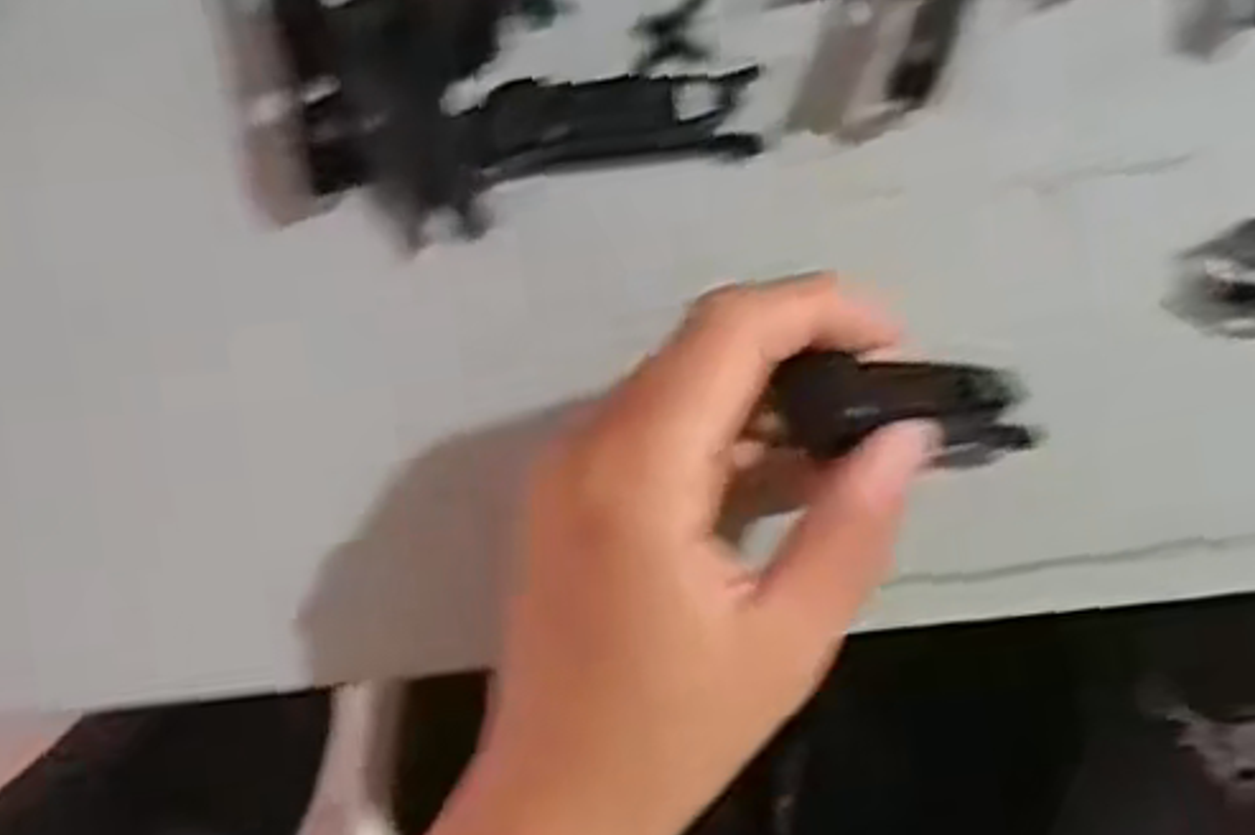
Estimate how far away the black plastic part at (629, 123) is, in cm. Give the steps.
Edge pixels: (457, 118), (751, 88)
True span ≈ 6.9 cm
Span in the image = √((751 - 457)² + (118 - 88)²) = 296 px
Focal length ≈ 1440 px
Depth = focal length × true span / span in the image = 1440 × 6.9 / 296 = 33.6 cm
